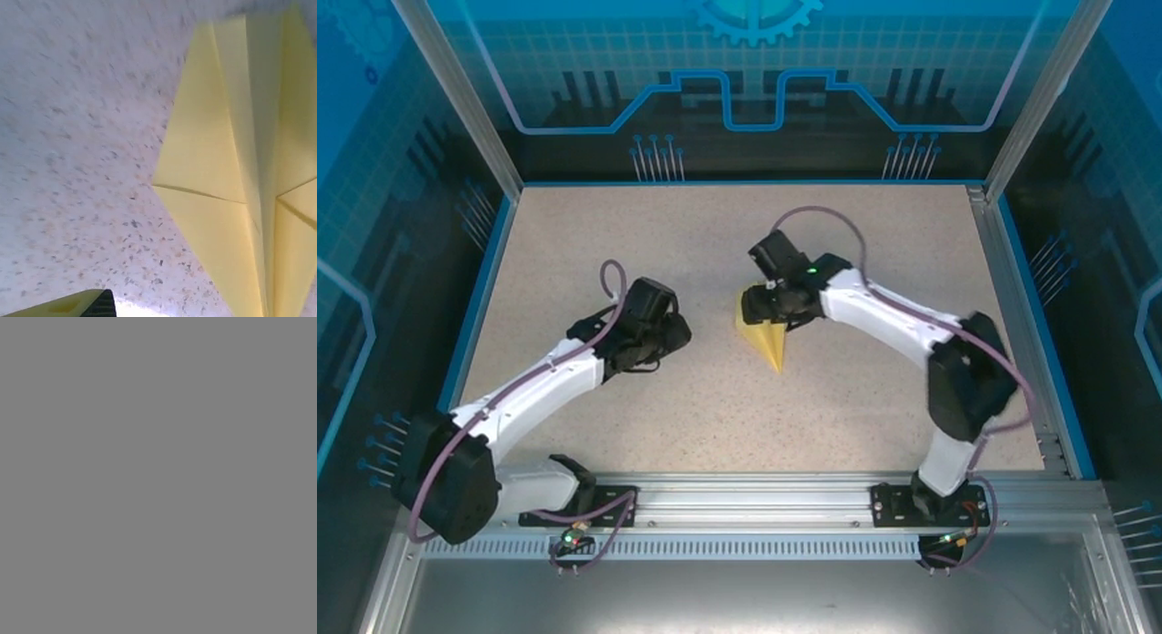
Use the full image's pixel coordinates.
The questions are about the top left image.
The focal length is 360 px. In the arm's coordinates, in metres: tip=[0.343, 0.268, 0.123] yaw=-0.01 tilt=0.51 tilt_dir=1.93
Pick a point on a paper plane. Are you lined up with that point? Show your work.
Paper plane: pixel (257, 199)
Going straight down, the gripper lands at: (253, 243)
Error right in the picture ≈ 0.003 m
Error up in the picture ≈ 0.023 m
Picture right, in the arm's axes = (cos(yaw), sin(yaw)) = (cos(-0.01), sin(-0.01)) = (1.000, -0.010)
Picture up, in the arm's axes = (-sin(yaw), cos(yaw)) = (0.010, 1.000)
Move = error right · picture right + error up · picture up = 0.003 · (1.000, -0.010) + 0.023 · (0.010, 1.000) = (0.003, 0.023) m
New position = tip + move = (0.343, 0.268) + (0.003, 0.023) = (0.346, 0.291) m
Distance to move = √(0.003² + 0.023²) = 0.023 m
Lined up (within 0.02 m)? 0.023 ≥ 0.02, so no
